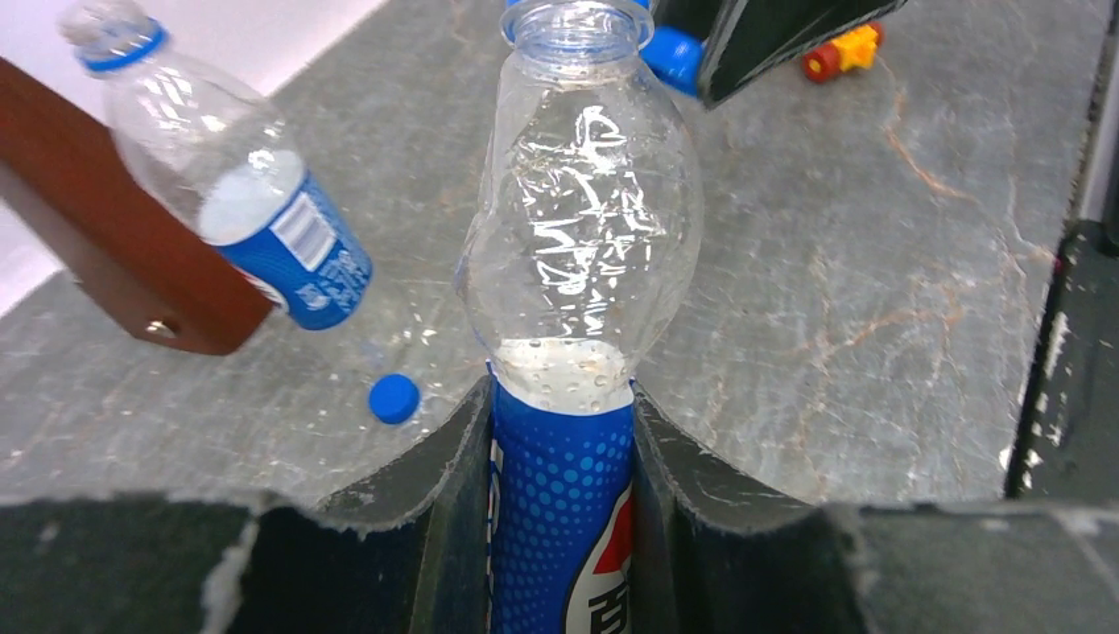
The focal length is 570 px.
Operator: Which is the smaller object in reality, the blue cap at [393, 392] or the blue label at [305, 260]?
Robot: blue cap
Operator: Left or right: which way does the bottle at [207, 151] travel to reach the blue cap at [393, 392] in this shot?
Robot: right
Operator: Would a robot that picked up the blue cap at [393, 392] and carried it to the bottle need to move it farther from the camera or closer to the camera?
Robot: closer
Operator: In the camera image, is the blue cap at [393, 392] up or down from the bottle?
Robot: down
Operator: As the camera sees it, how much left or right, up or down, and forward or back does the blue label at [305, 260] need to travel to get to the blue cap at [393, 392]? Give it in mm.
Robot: right: 24, down: 75, forward: 67
